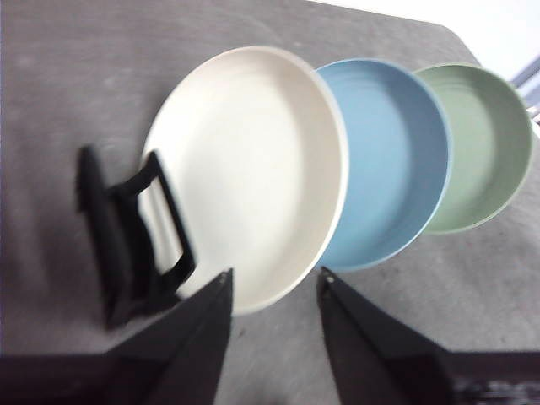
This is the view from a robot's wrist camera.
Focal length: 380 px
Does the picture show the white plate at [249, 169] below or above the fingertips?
above
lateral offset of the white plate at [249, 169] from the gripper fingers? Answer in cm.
left: 2.3 cm
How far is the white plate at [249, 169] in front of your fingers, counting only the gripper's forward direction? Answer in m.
0.195 m
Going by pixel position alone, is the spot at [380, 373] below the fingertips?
yes
